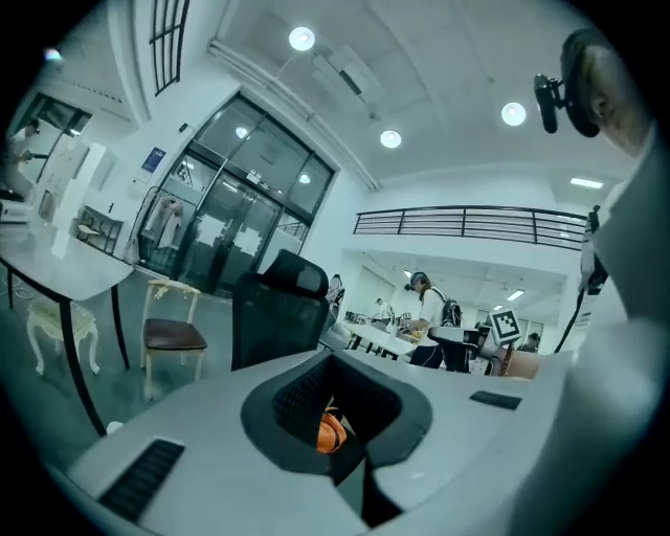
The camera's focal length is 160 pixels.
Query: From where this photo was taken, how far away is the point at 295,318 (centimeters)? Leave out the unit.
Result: 73.4
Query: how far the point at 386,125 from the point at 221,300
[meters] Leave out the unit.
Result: 6.322
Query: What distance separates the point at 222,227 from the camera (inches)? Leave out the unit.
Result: 114.8
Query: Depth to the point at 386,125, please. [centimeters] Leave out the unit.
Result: 356.3
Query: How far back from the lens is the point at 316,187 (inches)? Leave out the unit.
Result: 176.7
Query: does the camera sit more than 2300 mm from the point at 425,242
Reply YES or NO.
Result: YES.
